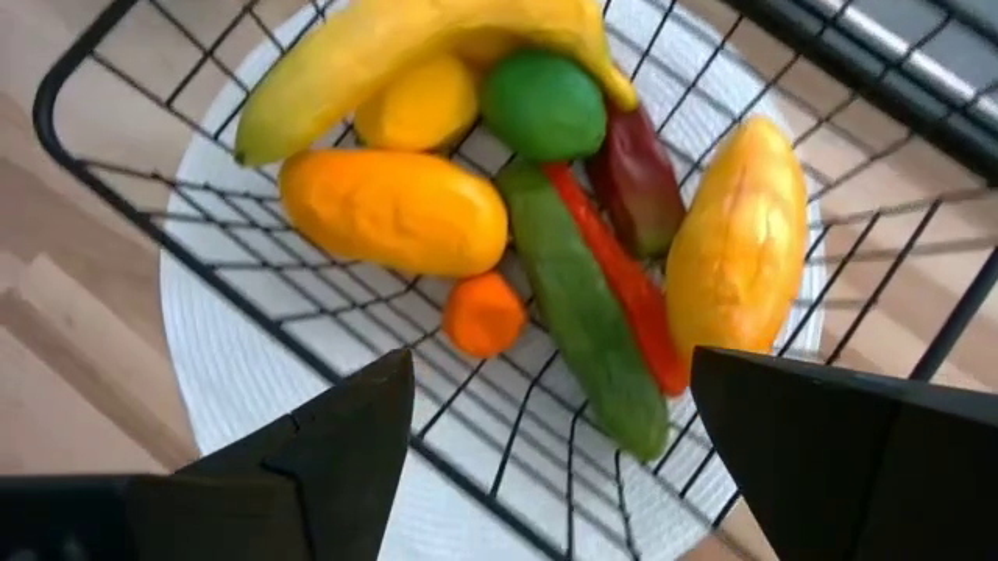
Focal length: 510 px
Relative to the yellow-orange fruit at 395,211, tell me if the green cucumber is right or left in the image.
Answer: right
Where the banana is the reference, is the red chili right or left of it in the photo?
Answer: right
To bring the banana over to the yellow-orange fruit at 395,211, does the robot need to move it down or up in the image?
Answer: down
Is the width of the lime under 30 millimeters? (yes/no)
Answer: no
